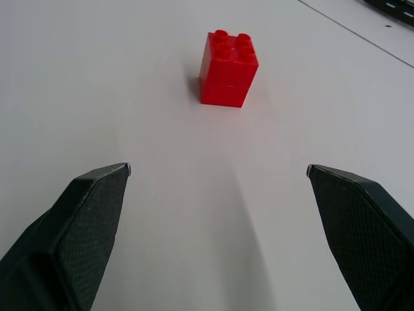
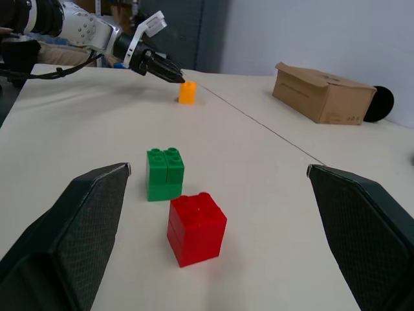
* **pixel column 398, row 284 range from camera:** 5.8 cm.
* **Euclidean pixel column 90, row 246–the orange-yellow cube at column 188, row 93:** 44.7 cm.
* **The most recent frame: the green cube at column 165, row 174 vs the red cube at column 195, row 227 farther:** The green cube.
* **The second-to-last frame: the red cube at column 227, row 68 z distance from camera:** 16.2 cm.
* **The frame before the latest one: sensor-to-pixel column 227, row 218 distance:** 12.9 cm.
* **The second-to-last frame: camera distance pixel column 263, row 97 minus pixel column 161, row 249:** 8.5 cm.
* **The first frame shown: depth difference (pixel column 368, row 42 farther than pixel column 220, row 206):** 16.7 cm.
